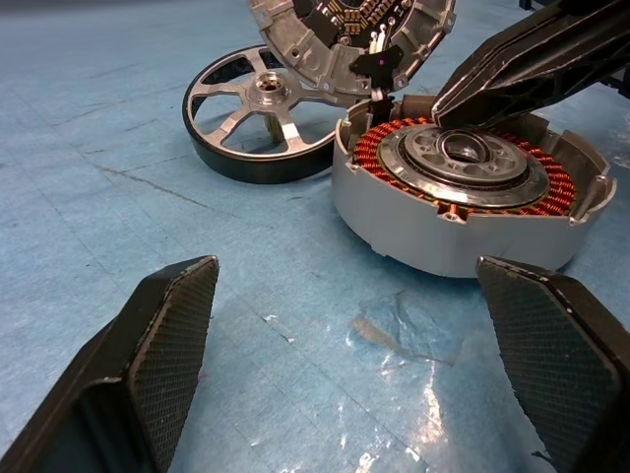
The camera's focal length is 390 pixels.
Is point 121,110 nearer to the point the photo was taken from than point 209,351? Answer: no
Point 300,49: less than 0.08 meters from camera? Answer: no
Distance from camera to point 276,309: does it exceed 0.055 meters? Answer: yes
